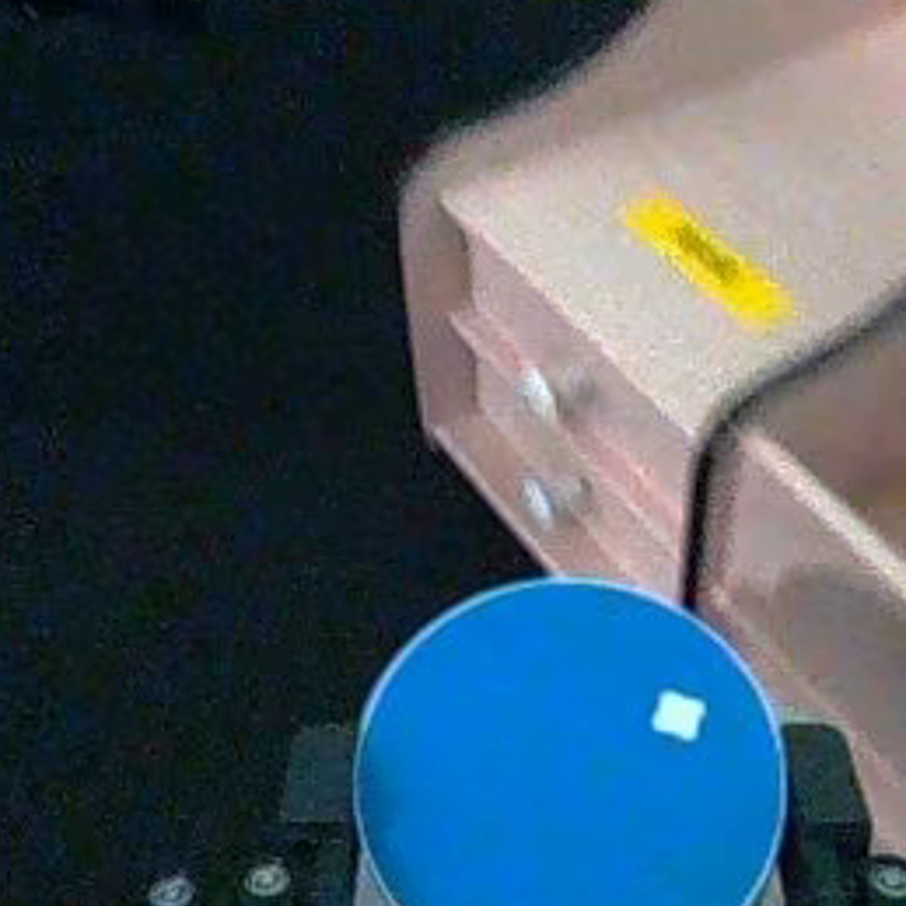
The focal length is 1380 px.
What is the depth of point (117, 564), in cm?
36.0
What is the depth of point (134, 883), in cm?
29.6
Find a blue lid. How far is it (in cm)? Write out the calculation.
Location: (571, 760)
Edge pixels: (358, 787), (785, 787)
Apparent size = 785 - 358 = 427 px
Actual size ~ 4.6 cm
Distance = focal length * actual size / apparent size = 1380 * 4.6 / 427 = 14.9 cm
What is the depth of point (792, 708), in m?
0.29
